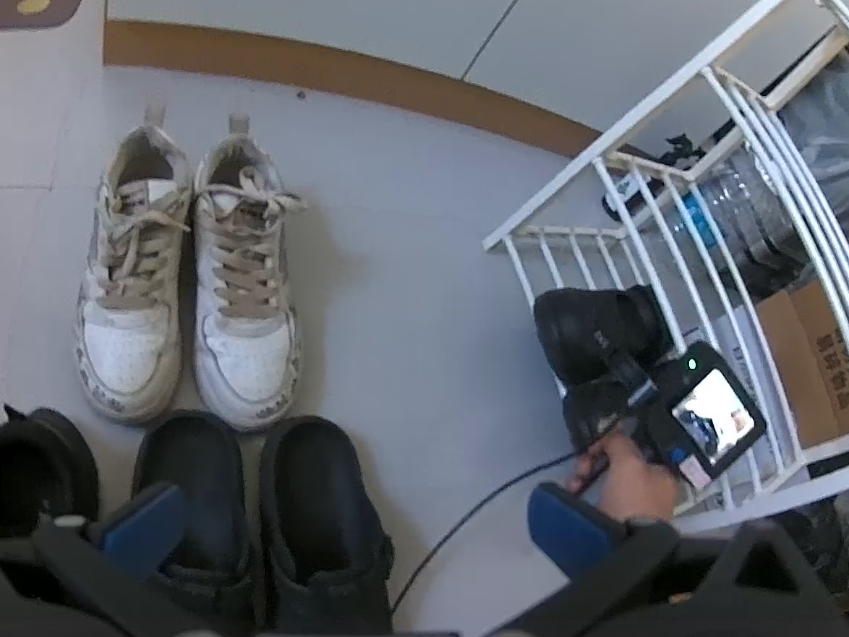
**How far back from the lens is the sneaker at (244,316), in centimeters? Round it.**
47 cm

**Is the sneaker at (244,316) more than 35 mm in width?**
yes

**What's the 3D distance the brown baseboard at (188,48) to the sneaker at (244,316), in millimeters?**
410 mm

